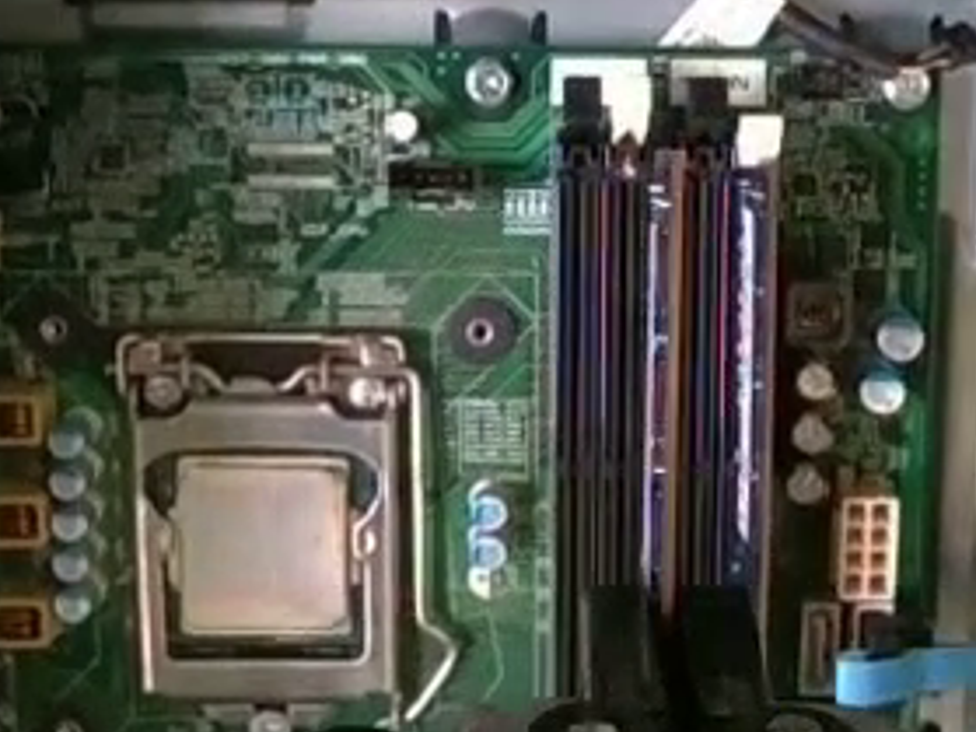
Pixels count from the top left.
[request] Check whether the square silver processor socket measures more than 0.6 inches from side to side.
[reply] yes
